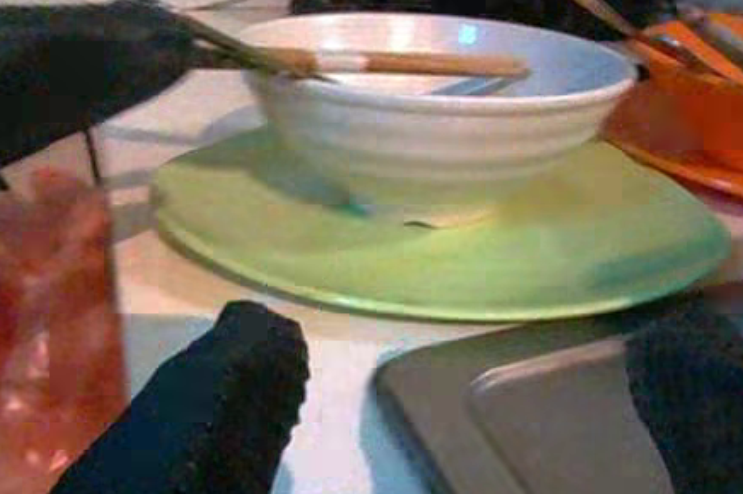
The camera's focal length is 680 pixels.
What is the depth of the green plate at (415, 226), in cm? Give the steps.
True span ≈ 21.7 cm
Edges: (156, 217), (728, 238)
Apparent span = √((728 - 156)² + (238 - 217)²) = 572 px
Depth = focal length × true span / apparent span = 680 × 21.7 / 572 = 25.8 cm
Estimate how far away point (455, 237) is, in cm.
26.6
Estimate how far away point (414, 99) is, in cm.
20.7
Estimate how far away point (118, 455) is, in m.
0.065
